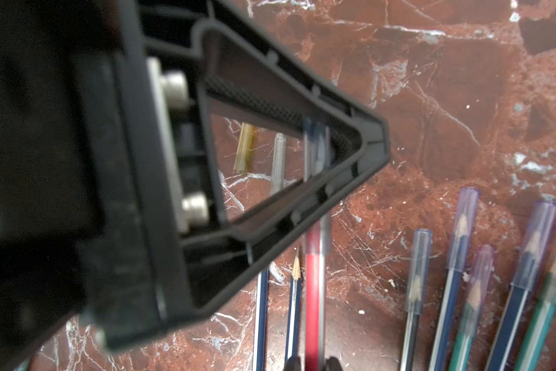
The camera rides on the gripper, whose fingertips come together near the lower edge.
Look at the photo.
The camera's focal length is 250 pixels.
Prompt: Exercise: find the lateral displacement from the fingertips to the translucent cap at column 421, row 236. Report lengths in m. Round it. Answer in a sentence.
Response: The side-to-side move that centers the gripper on the translucent cap at column 421, row 236 is 0.06 m to the right.

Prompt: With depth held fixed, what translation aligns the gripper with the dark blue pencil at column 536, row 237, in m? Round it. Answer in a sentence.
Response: In its own frame, the gripper should go toward the dark blue pencil at column 536, row 237 by 0.12 m to the right and 0.02 m up.

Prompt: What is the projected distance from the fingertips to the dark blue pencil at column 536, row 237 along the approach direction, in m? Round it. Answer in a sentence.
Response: The along-axis distance from the fingertips to the dark blue pencil at column 536, row 237 works out to 0.05 m.

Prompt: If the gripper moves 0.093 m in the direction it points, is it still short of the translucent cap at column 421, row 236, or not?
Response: Nope.

